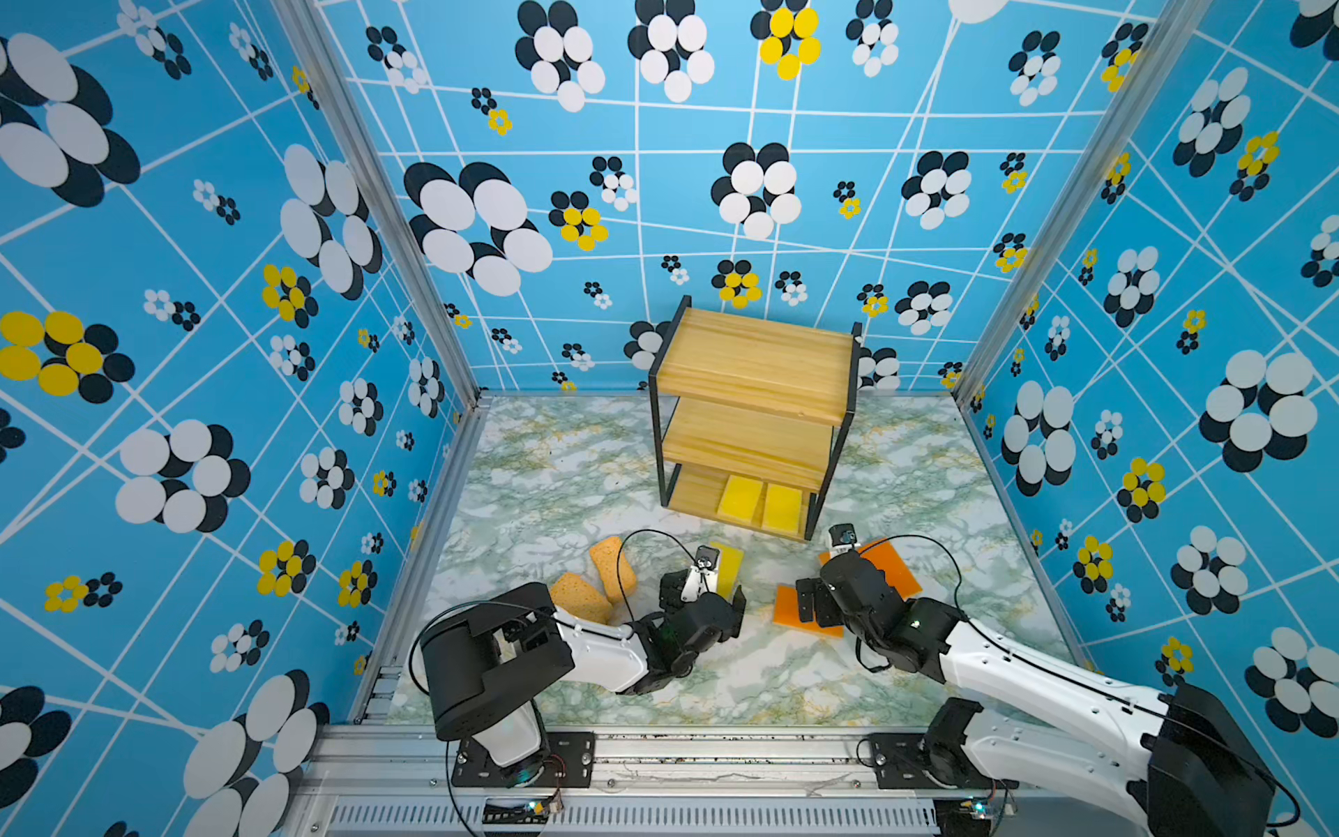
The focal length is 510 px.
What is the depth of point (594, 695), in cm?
81.6
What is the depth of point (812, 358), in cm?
80.2
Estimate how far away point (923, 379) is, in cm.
122.9
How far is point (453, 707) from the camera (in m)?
0.437
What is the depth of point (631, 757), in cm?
76.9
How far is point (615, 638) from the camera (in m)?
0.576
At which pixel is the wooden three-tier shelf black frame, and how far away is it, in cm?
(734, 395), 75.5 cm
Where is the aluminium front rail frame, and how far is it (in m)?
(652, 780), 0.739 m
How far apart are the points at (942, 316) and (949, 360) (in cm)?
14.1
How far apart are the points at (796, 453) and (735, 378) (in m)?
0.204
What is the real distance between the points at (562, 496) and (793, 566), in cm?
47.7
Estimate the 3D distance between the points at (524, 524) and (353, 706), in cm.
39.6
